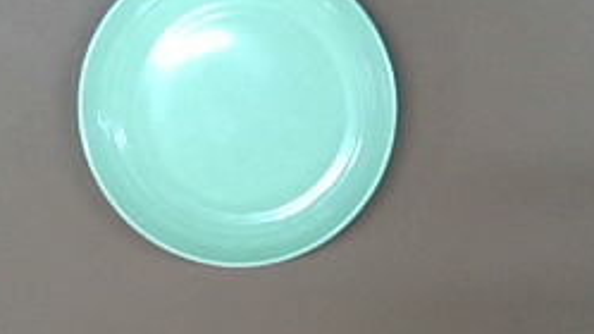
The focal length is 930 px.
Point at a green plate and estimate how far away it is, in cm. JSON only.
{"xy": [239, 84], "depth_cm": 59.7}
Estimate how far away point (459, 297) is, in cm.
61.6
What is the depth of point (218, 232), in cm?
60.3
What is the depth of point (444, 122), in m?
0.60
